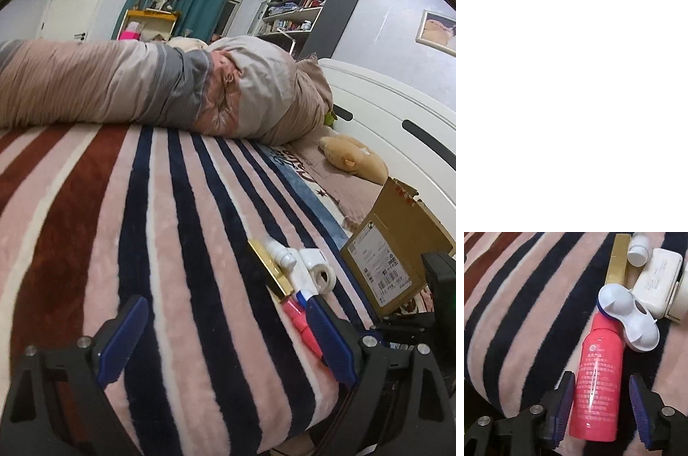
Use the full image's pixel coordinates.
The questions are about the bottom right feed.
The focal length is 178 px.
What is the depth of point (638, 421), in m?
0.083
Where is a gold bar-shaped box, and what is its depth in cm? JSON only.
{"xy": [617, 260], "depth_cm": 17.2}
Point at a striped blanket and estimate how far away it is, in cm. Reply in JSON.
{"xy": [508, 297], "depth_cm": 19.6}
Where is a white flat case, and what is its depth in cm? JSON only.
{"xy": [657, 280], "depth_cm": 15.4}
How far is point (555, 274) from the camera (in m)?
0.197
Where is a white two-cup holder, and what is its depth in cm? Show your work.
Location: (629, 317)
Opposite edges: (603, 286), (655, 347)
Apparent size = √((655 − 603)² + (347 − 286)²) = 80 px
True size ≈ 6.2 cm
Depth = focal length × true size ÷ apparent size = 178 × 6.2 ÷ 80 = 13.8 cm
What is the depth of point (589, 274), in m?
0.187
